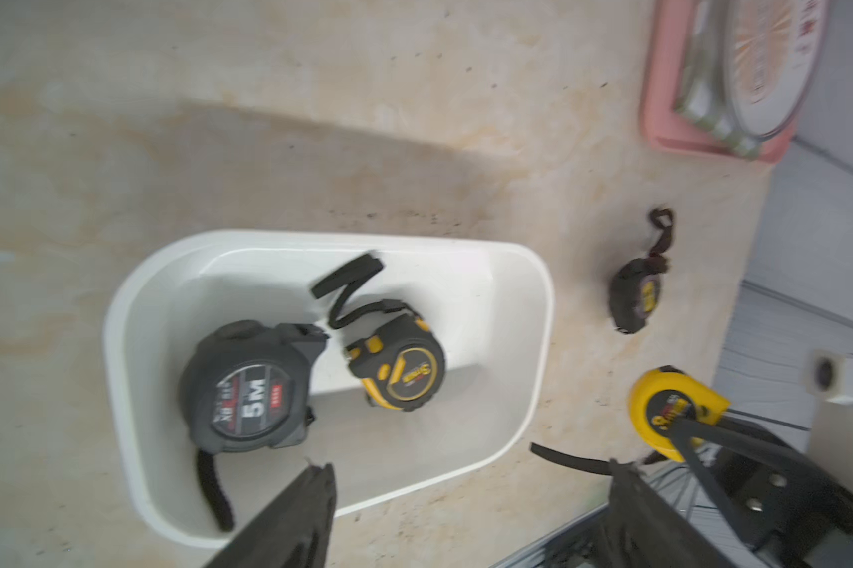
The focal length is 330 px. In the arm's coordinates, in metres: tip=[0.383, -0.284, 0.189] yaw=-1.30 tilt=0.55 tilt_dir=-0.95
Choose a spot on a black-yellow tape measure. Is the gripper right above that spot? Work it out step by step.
Black-yellow tape measure: pixel (398, 361)
Where the gripper would land: (340, 302)
Gap right in the image ≈ 0.029 m
Gap up in the image ≈ -0.037 m
Image right, in the arm's axes = (cos(yaw), sin(yaw)) = (cos(-1.30), sin(-1.30)) = (0.267, -0.964)
Image up, in the arm's axes = (-sin(yaw), cos(yaw)) = (0.964, 0.267)
Move = gap right × image right + gap up × image up = 0.029 × (0.267, -0.964) + (-0.037) × (0.964, 0.267) = (-0.028, -0.038) m
New position = tip + move = (0.383, -0.284) + (-0.028, -0.038) = (0.355, -0.322) m
Length of the move = √((-0.028)² + (-0.038)²) = 0.047 m
Lined up (within 0.02 m)? 0.047 ≥ 0.02, so no
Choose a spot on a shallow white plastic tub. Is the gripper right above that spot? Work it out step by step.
Shallow white plastic tub: pixel (218, 278)
Where the gripper would land: (340, 302)
Gap right in the image ≈ -0.067 m
Gap up in the image ≈ 0.023 m
Image right, in the arm's axes = (cos(yaw), sin(yaw)) = (cos(-1.30), sin(-1.30)) = (0.267, -0.964)
Image up, in the arm's axes = (-sin(yaw), cos(yaw)) = (0.964, 0.267)
Move = gap right × image right + gap up × image up = -0.067 × (0.267, -0.964) + 0.023 × (0.964, 0.267) = (0.004, 0.071) m
New position = tip + move = (0.383, -0.284) + (0.004, 0.071) = (0.387, -0.213) m
Length of the move = √(0.004² + 0.071²) = 0.071 m
Lined up (within 0.02 m)? 0.071 ≥ 0.02, so no
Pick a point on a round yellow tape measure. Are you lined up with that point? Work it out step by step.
Round yellow tape measure: pixel (667, 394)
Where the gripper would land: (340, 302)
Gap right in the image ≈ 0.195 m
Gap up in the image ≈ -0.061 m
Image right, in the arm's axes = (cos(yaw), sin(yaw)) = (cos(-1.30), sin(-1.30)) = (0.267, -0.964)
Image up, in the arm's axes = (-sin(yaw), cos(yaw)) = (0.964, 0.267)
Move = gap right × image right + gap up × image up = 0.195 × (0.267, -0.964) + (-0.061) × (0.964, 0.267) = (-0.007, -0.204) m
New position = tip + move = (0.383, -0.284) + (-0.007, -0.204) = (0.376, -0.488) m
Length of the move = √((-0.007)² + (-0.204)²) = 0.204 m
Lined up (within 0.02 m)? 0.204 ≥ 0.02, so no
